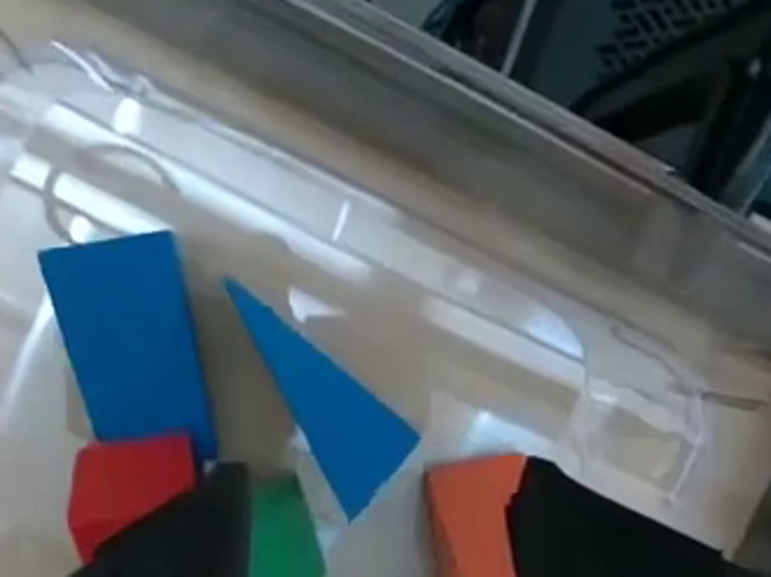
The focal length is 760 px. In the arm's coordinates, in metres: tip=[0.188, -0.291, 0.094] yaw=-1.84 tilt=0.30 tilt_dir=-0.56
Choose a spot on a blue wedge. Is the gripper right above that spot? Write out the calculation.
Blue wedge: pixel (323, 412)
Where the gripper would land: (329, 414)
Offset right in the image ≈ -0.001 m
Offset up in the image ≈ 0.001 m
Image right, in the arm's axes = (cos(yaw), sin(yaw)) = (cos(-1.84), sin(-1.84)) = (-0.266, -0.964)
Image up, in the arm's axes = (-sin(yaw), cos(yaw)) = (0.964, -0.266)
Move = offset right × image right + offset up × image up = -0.001 × (-0.266, -0.964) + 0.001 × (0.964, -0.266) = (0.001, 0.001) m
New position = tip + move = (0.188, -0.291) + (0.001, 0.001) = (0.189, -0.290) m
Distance to move = √(0.001² + 0.001²) = 0.001 m
Lined up (within 0.02 m)? 0.001 < 0.02, so yes
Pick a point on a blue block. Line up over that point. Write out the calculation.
Blue block: pixel (124, 330)
Where the gripper would land: (329, 414)
Offset right in the image ≈ -0.048 m
Offset up in the image ≈ 0.020 m
Image right, in the arm's axes = (cos(yaw), sin(yaw)) = (cos(-1.84), sin(-1.84)) = (-0.266, -0.964)
Image up, in the arm's axes = (-sin(yaw), cos(yaw)) = (0.964, -0.266)
Move = offset right × image right + offset up × image up = -0.048 × (-0.266, -0.964) + 0.020 × (0.964, -0.266) = (0.032, 0.041) m
New position = tip + move = (0.188, -0.291) + (0.032, 0.041) = (0.220, -0.250) m
Distance to move = √(0.032² + 0.041²) = 0.052 m
Already lined up (within 0.02 m)? 0.052 ≥ 0.02, so no
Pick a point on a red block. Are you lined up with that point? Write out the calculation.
Red block: pixel (129, 496)
Where the gripper would land: (329, 414)
Offset right in the image ≈ -0.047 m
Offset up in the image ≈ -0.020 m
Image right, in the arm's axes = (cos(yaw), sin(yaw)) = (cos(-1.84), sin(-1.84)) = (-0.266, -0.964)
Image up, in the arm's axes = (-sin(yaw), cos(yaw)) = (0.964, -0.266)
Move = offset right × image right + offset up × image up = -0.047 × (-0.266, -0.964) + (-0.020) × (0.964, -0.266) = (-0.007, 0.051) m
New position = tip + move = (0.188, -0.291) + (-0.007, 0.051) = (0.181, -0.240) m
Distance to move = √((-0.007)² + 0.051²) = 0.051 m
Lined up (within 0.02 m)? 0.051 ≥ 0.02, so no
